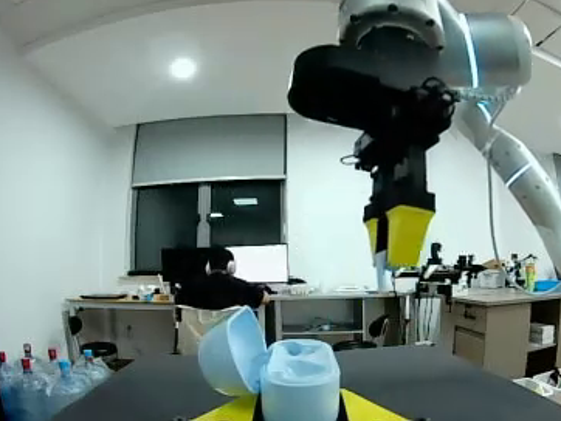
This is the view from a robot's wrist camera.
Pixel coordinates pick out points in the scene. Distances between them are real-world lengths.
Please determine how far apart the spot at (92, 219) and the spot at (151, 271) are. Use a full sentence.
The spot at (151, 271) lies at a distance from the spot at (92, 219) of about 0.78 m.

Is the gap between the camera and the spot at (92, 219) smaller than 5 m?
Yes

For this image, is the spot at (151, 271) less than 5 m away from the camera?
Yes

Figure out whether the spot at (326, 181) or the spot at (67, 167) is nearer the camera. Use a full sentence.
Of the spot at (67, 167) and the spot at (326, 181), the lower depth value goes to the spot at (67, 167).

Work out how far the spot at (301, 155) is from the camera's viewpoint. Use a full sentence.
Seen from the camera, the spot at (301, 155) lies at a depth of 3.12 m.

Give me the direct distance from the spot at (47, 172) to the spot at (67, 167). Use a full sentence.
From the spot at (47, 172) to the spot at (67, 167) it is 0.29 m.

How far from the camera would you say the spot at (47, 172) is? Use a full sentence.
The image puts the spot at (47, 172) at a depth of 2.07 m.

